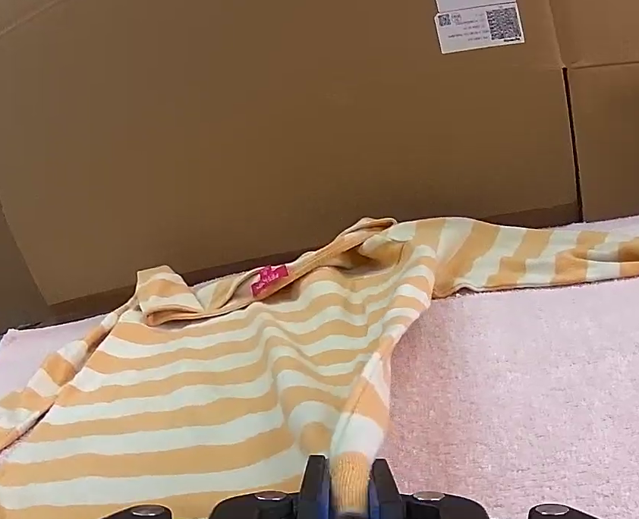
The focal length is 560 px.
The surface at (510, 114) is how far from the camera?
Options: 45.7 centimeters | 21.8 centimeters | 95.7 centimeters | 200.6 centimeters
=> 45.7 centimeters
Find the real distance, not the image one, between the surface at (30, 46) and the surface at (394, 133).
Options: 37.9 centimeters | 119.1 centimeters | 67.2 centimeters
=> 37.9 centimeters
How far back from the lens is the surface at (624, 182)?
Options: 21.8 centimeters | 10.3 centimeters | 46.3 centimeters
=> 46.3 centimeters
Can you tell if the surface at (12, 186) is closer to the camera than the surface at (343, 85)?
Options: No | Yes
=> No
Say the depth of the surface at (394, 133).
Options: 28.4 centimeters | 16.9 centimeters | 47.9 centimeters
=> 47.9 centimeters
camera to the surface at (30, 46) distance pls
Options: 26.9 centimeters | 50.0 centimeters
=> 50.0 centimeters
